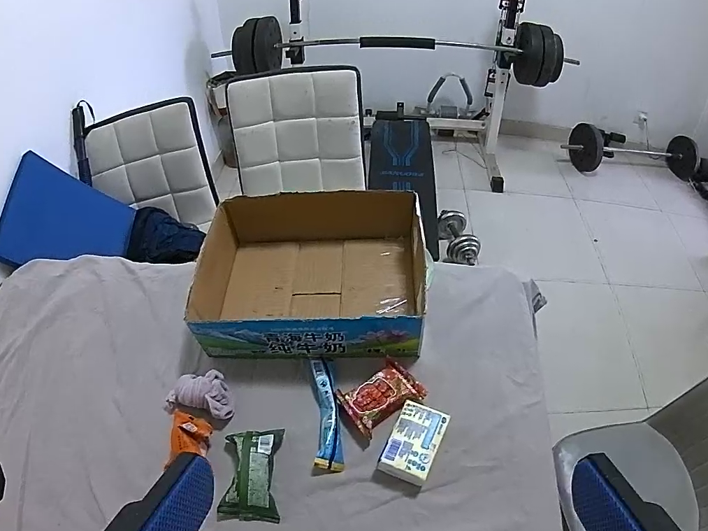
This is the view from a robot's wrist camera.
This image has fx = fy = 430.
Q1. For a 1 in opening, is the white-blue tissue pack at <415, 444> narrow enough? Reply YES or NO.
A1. NO

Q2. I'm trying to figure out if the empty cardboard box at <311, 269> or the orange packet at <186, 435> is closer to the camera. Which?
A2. The orange packet, I think.

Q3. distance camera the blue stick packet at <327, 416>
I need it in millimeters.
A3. It's about 559 mm away.

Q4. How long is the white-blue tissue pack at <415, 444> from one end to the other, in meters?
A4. Best guess, 0.097 m.

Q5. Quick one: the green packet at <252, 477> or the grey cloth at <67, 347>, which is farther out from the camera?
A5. Farther: the grey cloth

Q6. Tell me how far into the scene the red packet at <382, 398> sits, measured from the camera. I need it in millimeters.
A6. Somewhere near 568 mm.

